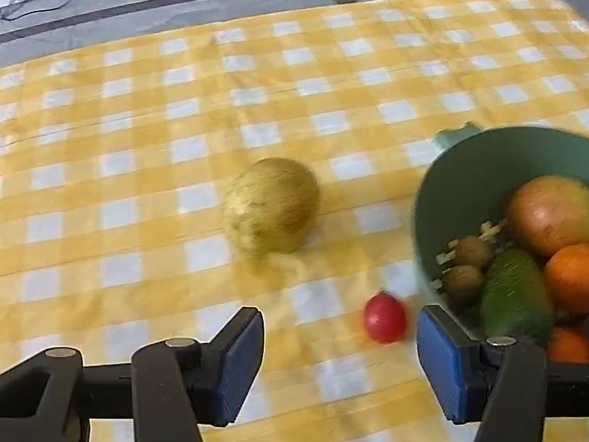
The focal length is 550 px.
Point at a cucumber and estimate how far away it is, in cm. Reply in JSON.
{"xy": [517, 295], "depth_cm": 25.3}
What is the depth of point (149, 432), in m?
0.07
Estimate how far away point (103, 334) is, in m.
0.32
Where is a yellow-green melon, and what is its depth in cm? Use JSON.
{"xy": [272, 205], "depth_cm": 33.3}
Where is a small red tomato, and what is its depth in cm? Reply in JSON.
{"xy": [385, 317], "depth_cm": 31.9}
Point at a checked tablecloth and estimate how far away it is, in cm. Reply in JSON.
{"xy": [43, 154], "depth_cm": 43.1}
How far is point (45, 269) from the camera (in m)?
0.35
